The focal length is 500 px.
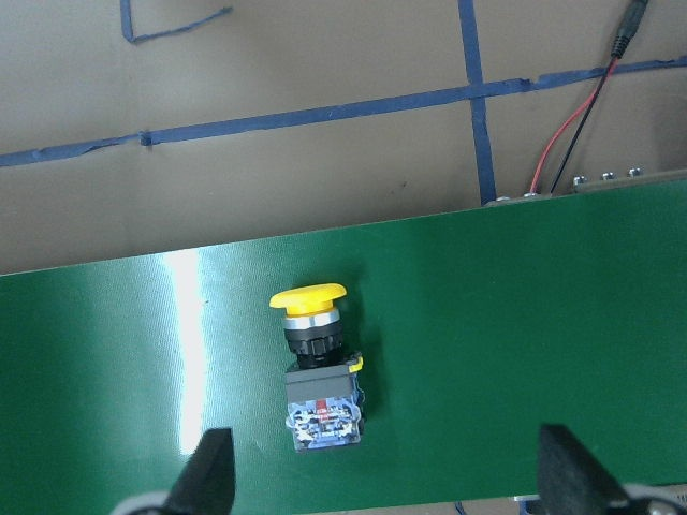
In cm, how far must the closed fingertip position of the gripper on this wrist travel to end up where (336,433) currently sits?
9.4

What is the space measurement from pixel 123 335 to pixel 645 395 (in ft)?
0.924

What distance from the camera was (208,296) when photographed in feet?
0.919

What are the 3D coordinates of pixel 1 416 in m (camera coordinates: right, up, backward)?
(-0.202, -0.094, -0.291)

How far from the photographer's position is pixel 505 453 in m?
0.259

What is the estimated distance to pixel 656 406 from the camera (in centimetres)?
25.2

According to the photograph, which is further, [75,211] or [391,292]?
[75,211]

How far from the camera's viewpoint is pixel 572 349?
25.8cm

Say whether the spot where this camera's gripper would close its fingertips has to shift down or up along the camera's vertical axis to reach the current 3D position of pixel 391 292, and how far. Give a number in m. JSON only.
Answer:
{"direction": "up", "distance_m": 0.039}

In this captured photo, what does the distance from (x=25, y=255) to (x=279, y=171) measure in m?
0.201

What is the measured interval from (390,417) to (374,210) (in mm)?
140

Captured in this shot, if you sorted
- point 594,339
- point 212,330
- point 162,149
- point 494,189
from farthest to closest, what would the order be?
1. point 162,149
2. point 494,189
3. point 212,330
4. point 594,339

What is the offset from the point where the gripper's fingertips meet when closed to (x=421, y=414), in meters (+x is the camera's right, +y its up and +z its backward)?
(0.028, -0.026, -0.105)

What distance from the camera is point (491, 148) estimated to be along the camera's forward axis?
0.336 m

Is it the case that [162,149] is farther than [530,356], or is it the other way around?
[162,149]

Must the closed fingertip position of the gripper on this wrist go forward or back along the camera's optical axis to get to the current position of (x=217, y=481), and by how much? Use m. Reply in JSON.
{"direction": "back", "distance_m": 0.032}

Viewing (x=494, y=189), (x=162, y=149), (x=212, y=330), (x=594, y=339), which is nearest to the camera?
(x=594, y=339)

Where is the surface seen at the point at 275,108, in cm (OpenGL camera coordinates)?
(-5.0, 10.5, -35.3)

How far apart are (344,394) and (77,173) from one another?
266mm

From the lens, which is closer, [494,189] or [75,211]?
[494,189]

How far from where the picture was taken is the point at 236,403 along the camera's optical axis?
0.276 meters

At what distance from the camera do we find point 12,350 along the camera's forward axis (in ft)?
0.958

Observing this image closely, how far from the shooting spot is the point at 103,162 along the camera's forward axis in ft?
1.200

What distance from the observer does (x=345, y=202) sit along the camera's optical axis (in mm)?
345

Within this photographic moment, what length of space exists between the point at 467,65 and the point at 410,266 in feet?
0.527

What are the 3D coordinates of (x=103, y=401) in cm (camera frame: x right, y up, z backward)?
(-13.8, -8.2, -28.4)

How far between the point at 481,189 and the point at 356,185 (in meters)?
0.084
